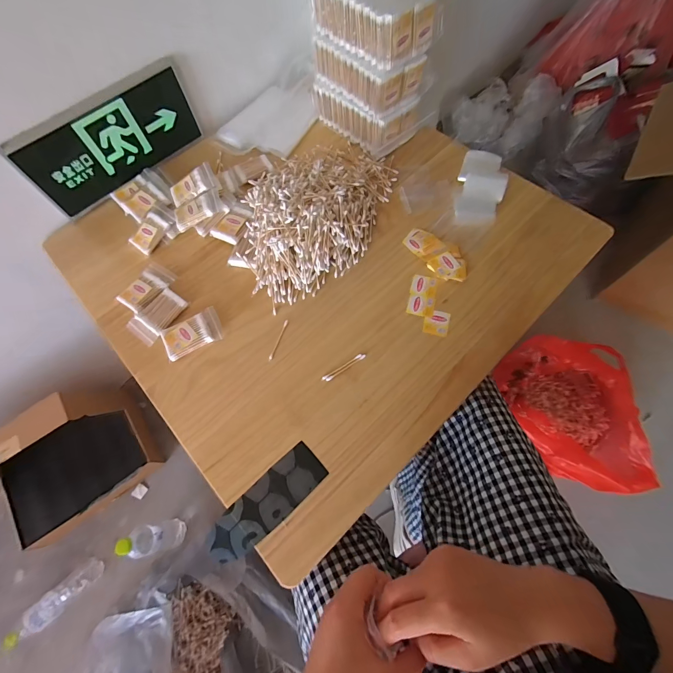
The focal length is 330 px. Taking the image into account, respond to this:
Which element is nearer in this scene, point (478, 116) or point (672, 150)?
point (672, 150)

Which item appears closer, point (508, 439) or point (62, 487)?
point (508, 439)

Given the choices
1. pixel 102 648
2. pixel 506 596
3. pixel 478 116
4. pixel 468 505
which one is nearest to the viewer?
pixel 506 596

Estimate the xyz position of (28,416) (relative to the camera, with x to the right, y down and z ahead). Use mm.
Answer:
(-668, 173, 723)

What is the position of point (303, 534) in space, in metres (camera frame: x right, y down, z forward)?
(-0.042, 0.254, 0.428)

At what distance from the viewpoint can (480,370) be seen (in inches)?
20.19

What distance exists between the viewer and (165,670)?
2.207 feet

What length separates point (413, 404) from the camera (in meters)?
0.495

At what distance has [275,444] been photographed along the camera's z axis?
48.0cm

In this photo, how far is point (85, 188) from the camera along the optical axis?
2.152ft

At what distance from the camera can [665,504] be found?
3.207ft

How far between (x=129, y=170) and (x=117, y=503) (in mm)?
867

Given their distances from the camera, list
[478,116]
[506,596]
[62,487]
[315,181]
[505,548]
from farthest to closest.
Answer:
[478,116] > [62,487] > [315,181] > [505,548] > [506,596]

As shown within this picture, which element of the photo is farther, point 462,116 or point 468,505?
point 462,116

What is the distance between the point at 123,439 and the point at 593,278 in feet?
5.404

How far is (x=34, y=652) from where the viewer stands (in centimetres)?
83.4

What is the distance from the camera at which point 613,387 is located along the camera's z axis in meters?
0.851

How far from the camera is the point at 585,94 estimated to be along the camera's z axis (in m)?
1.245

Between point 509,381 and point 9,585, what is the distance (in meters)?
1.474

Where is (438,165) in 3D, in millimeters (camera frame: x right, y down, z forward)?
(215, -363, 707)

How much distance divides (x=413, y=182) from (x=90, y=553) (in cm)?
122.8

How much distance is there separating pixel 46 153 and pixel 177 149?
9.38 inches

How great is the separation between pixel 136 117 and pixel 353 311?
566mm
